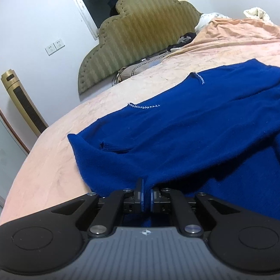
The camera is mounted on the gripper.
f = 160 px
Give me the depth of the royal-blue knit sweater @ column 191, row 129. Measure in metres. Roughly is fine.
Approximately 0.21 metres.

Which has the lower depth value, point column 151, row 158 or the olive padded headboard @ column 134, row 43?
Point column 151, row 158.

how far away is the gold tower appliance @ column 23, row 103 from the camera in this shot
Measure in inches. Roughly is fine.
Around 39 inches.

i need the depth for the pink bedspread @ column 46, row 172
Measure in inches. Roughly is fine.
It's roughly 13 inches from the lens.

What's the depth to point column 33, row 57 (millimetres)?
That's 1097 millimetres.

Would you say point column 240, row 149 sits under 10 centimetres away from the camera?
no

